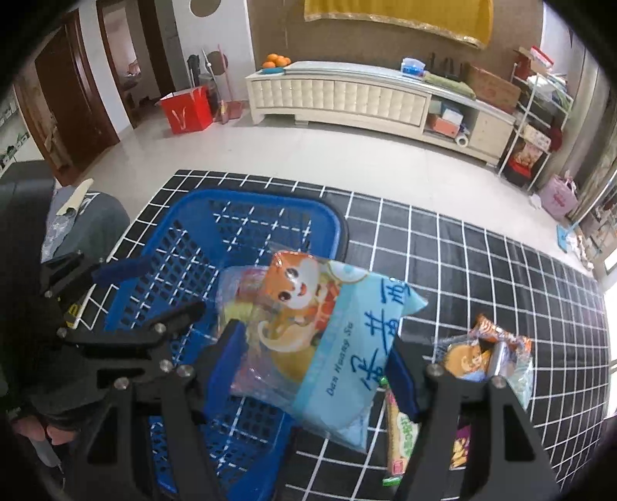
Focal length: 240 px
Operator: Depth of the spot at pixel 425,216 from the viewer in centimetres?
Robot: 35.8 cm.
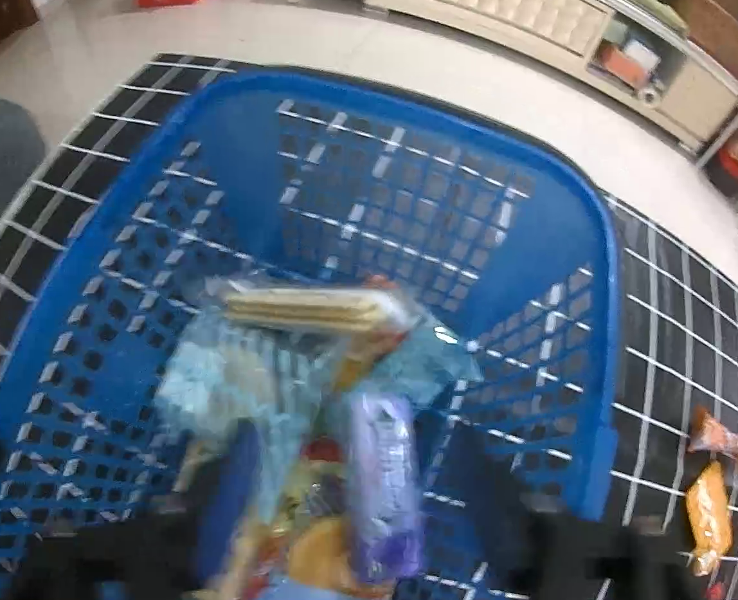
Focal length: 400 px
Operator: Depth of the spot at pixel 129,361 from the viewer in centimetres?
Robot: 14.2 cm.
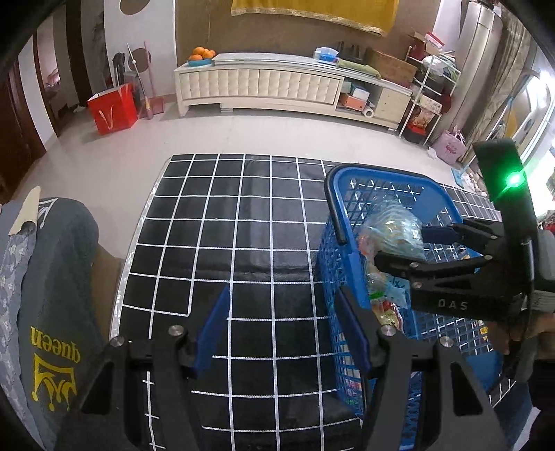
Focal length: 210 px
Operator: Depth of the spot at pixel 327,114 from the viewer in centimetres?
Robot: 137.0 cm.
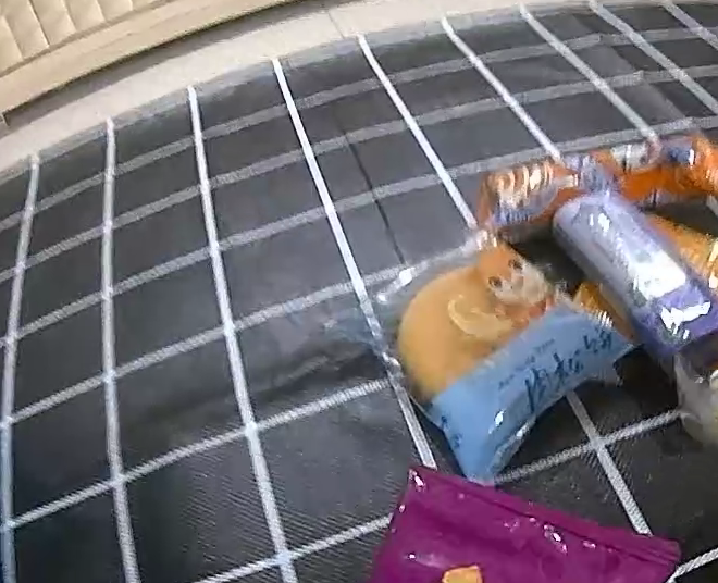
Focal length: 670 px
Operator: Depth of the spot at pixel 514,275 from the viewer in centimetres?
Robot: 20.6 cm.
